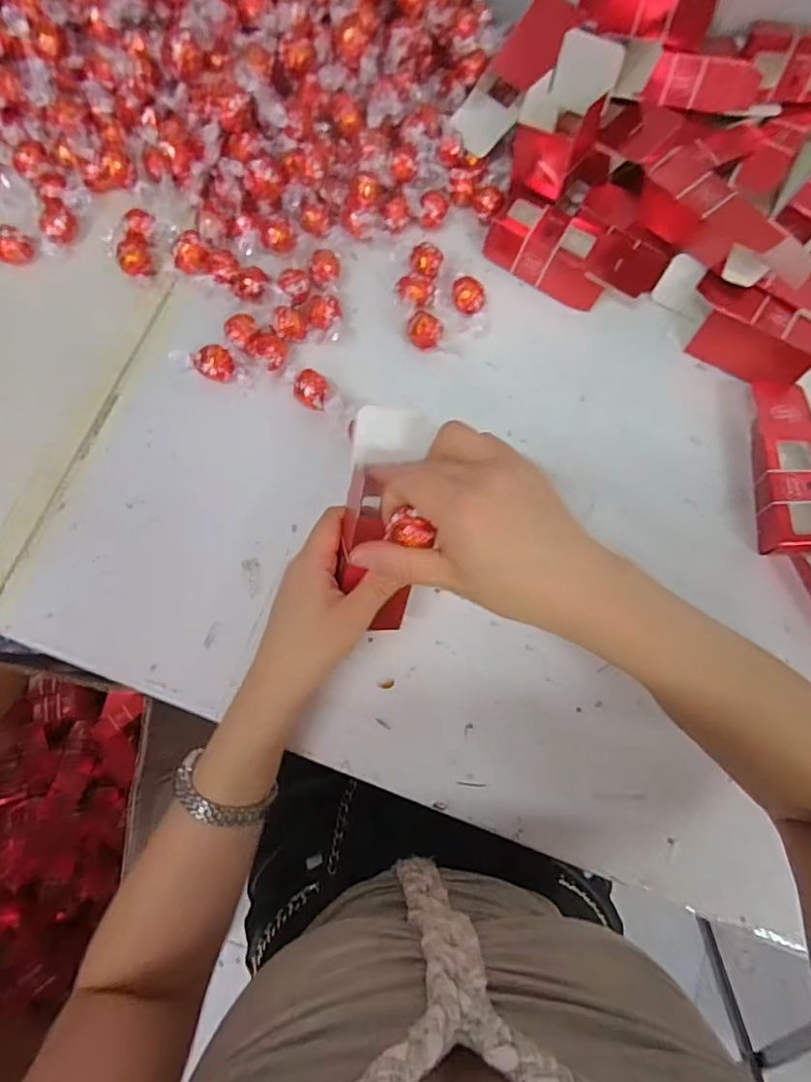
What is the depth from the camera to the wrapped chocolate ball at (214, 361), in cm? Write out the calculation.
Edge pixels: (192, 363), (235, 363)
Actual size parallel to the image plane ≈ 3.5 cm
Size in pixels = 235 - 192 = 43 px
Focal length ≈ 540 px
Distance from the camera = focal length * actual size / size in pixels = 540 * 3.5 / 43 = 44.0 cm
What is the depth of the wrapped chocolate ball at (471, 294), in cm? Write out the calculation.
Edge pixels: (468, 275), (468, 317)
Actual size parallel to the image plane ≈ 3.6 cm
Size in pixels = 317 - 275 = 42 px
Distance from the camera = focal length * actual size / size in pixels = 540 * 3.6 / 42 = 46.3 cm
